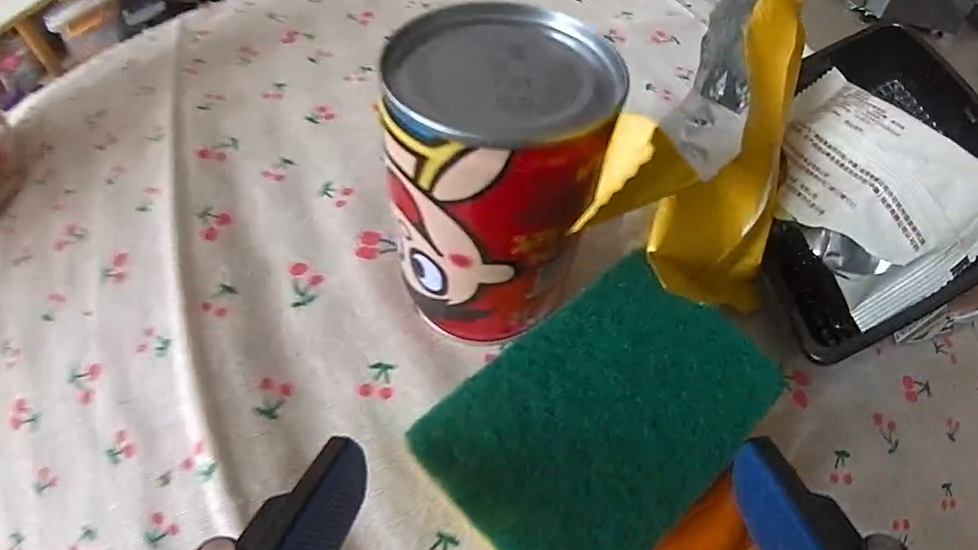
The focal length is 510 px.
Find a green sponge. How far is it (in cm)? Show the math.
Pixel: (576, 447)
Opposite edges: (518, 341), (686, 508)
Apparent span = √((686 - 518)² + (508 - 341)²) = 237 px
True span ≈ 5.7 cm
Depth = focal length · true span / apparent span = 510 · 5.7 / 237 = 12.3 cm
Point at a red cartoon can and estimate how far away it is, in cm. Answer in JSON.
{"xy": [502, 97], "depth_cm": 9.1}
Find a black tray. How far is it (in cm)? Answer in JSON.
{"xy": [886, 60], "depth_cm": 16.2}
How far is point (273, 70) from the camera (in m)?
0.20
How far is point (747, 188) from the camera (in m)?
0.13
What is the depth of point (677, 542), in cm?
11.8
